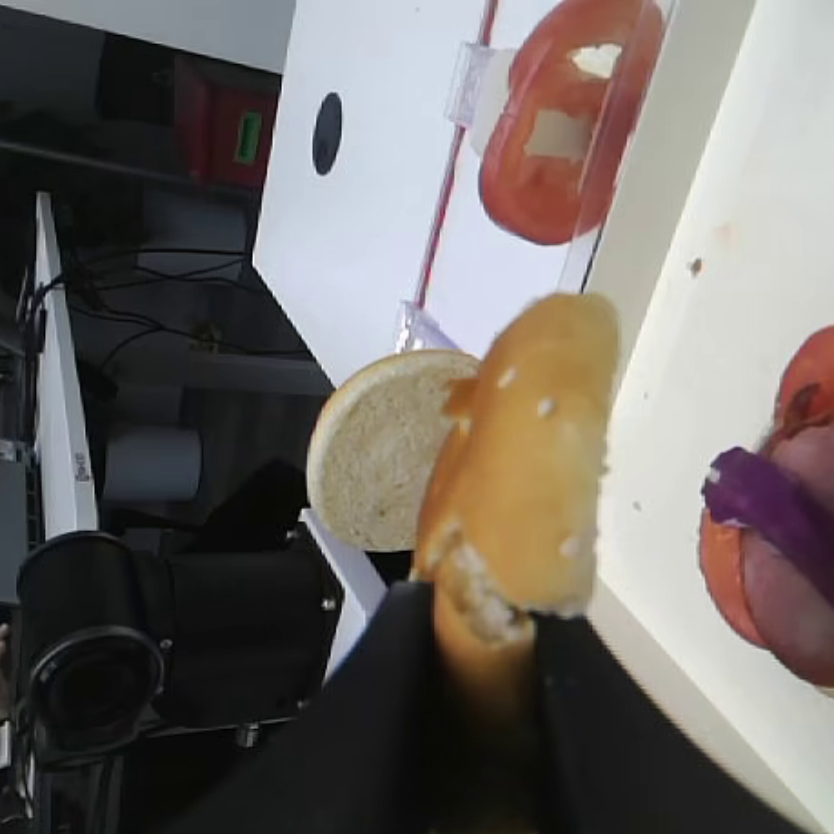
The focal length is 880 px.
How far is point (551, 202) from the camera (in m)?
0.323
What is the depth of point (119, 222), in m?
2.839
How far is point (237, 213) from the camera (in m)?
3.057
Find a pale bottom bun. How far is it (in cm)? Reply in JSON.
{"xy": [380, 427], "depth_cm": 35.0}
